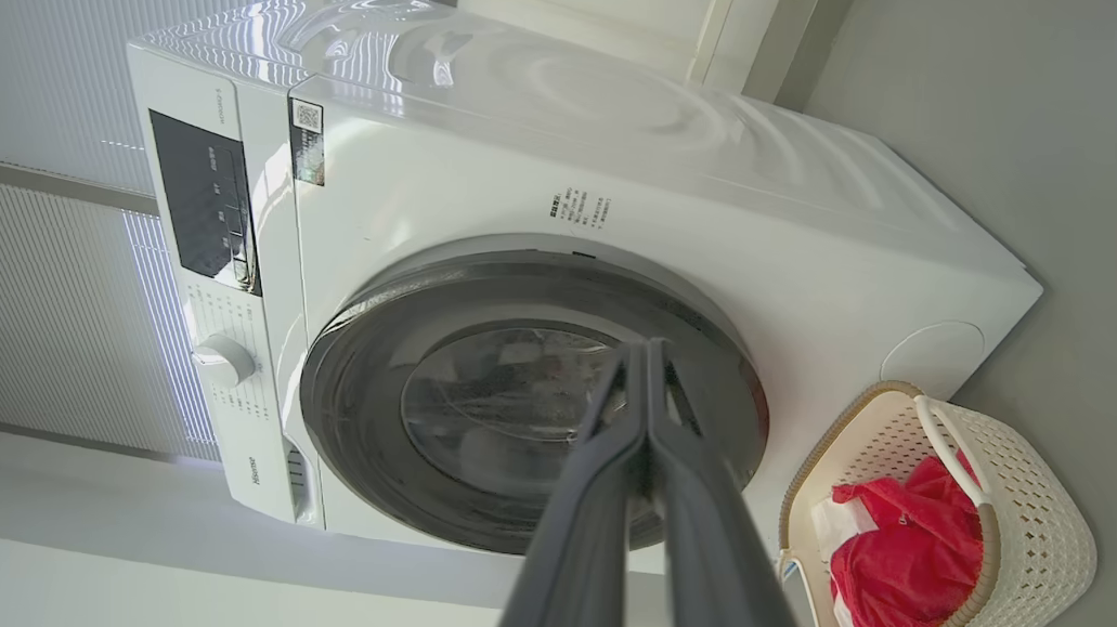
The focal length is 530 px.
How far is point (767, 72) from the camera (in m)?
1.088
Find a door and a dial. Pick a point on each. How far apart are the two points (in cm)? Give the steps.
Door: at (371, 368), depth ~ 47.7 cm
Dial: at (219, 356), depth ~ 51.1 cm
Difference in the image plane ~ 16.5 cm
Depth difference = 51.1 - 47.7 = 3.4 cm
Straight-line distance = sqrt(difference in the image plane**2 + depth difference**2) = sqrt(16.5**2 + 3.4**2) = 16.8 cm
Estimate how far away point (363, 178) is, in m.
0.407
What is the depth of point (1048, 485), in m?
0.392
